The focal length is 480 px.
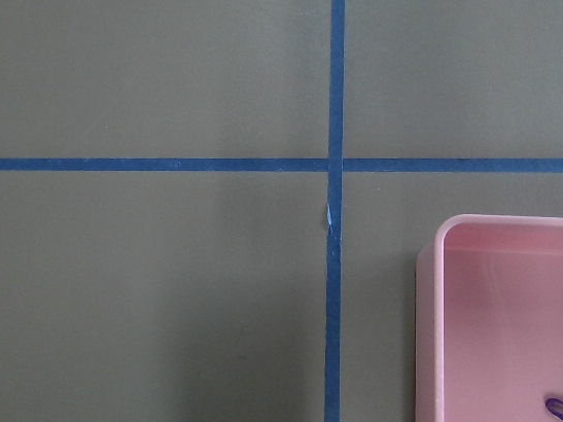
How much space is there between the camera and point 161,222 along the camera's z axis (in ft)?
1.15

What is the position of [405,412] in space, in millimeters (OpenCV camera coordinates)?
(82, 134, 321)

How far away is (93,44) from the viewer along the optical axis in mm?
374

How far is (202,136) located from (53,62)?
0.457 feet

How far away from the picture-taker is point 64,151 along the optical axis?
366mm

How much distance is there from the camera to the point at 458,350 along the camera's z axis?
319 millimetres

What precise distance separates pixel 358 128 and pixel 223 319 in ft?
0.55

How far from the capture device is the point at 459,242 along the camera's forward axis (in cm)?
31.1

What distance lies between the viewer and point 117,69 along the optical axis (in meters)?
0.37

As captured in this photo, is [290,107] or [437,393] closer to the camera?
[437,393]

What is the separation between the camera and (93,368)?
1.120 ft

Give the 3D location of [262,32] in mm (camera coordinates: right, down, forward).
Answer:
(-14, -137, 362)

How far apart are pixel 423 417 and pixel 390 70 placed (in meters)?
0.23

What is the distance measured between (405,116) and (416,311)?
5.40 inches

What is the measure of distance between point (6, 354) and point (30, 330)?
0.03m

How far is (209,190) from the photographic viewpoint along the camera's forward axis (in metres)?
0.35

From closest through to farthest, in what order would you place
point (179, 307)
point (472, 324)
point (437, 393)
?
point (437, 393), point (472, 324), point (179, 307)

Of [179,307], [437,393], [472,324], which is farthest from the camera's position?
[179,307]

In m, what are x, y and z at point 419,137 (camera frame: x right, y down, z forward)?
(0.099, -0.053, 0.342)

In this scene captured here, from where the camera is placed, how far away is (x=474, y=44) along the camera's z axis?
0.35 metres

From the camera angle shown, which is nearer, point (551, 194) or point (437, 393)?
point (437, 393)

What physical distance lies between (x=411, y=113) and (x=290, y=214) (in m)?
0.11

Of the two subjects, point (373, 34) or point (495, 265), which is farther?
point (373, 34)
